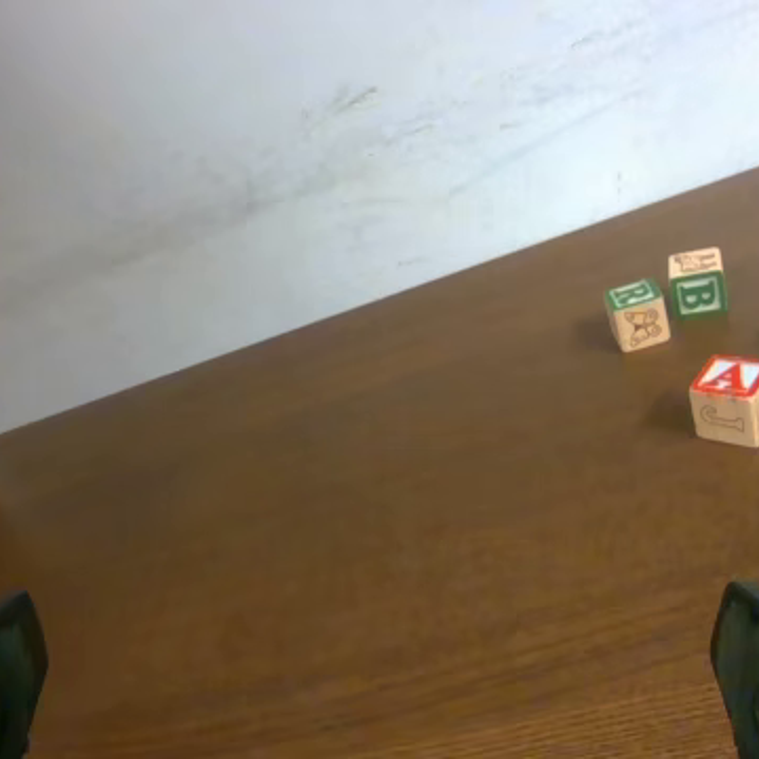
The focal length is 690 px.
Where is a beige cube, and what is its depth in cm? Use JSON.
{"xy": [734, 388], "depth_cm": 31.3}
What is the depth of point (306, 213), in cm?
59.2
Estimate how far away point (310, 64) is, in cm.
53.0
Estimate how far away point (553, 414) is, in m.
0.399
